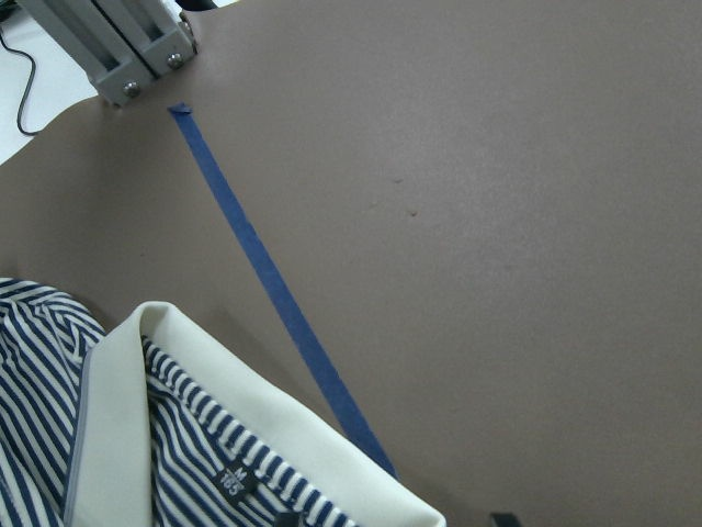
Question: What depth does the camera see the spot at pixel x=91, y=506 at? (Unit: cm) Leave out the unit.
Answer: 21.3

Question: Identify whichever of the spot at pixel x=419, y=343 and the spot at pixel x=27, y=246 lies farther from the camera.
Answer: spot at pixel x=27, y=246

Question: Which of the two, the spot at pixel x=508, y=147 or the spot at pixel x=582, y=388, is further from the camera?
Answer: spot at pixel x=508, y=147

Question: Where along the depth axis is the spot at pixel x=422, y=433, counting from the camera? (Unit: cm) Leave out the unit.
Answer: 19.8

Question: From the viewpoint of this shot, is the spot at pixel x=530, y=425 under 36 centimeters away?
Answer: yes

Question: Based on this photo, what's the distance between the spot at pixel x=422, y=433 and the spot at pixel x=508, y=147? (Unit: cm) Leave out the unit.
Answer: 13.7

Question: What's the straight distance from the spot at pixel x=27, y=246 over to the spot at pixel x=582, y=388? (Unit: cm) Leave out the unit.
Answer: 31.0

